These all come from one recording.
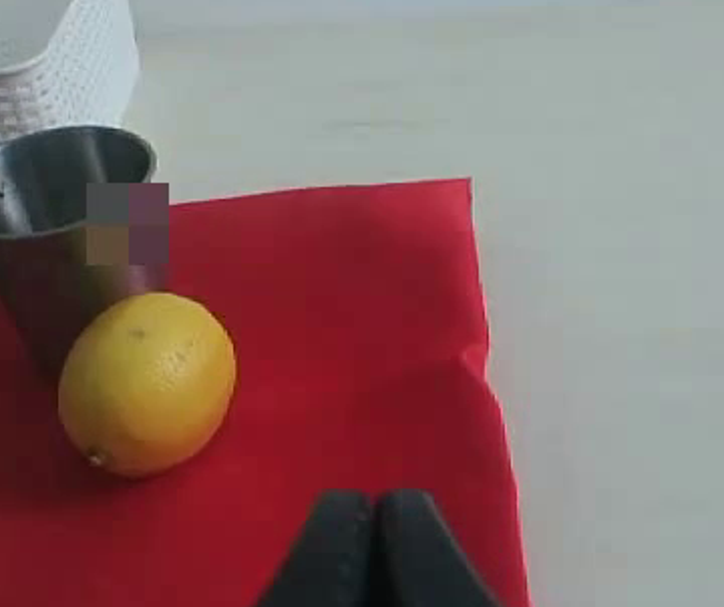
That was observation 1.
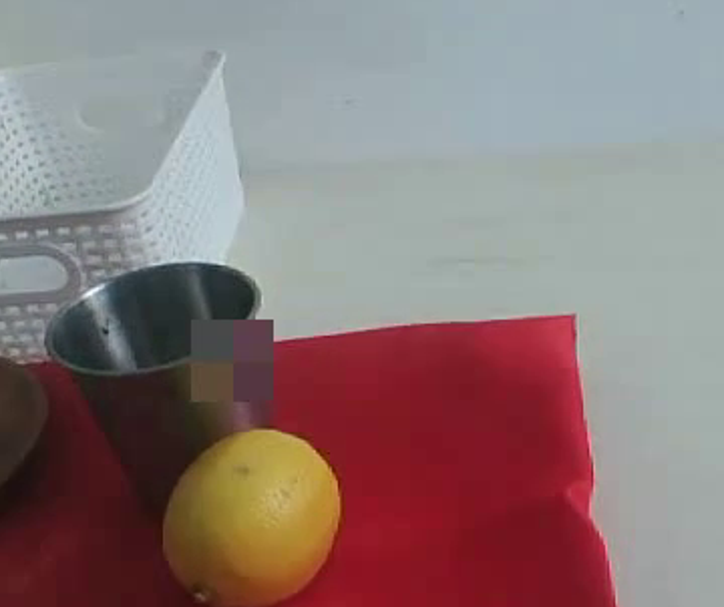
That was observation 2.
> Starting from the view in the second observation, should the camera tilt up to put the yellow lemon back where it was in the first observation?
no
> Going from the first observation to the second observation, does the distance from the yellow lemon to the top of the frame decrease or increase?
increase
